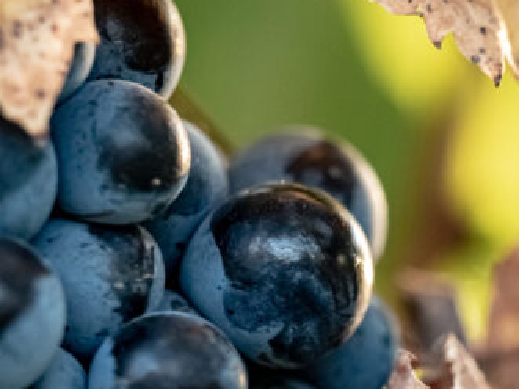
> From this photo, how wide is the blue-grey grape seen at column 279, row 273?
1.4 cm wide.
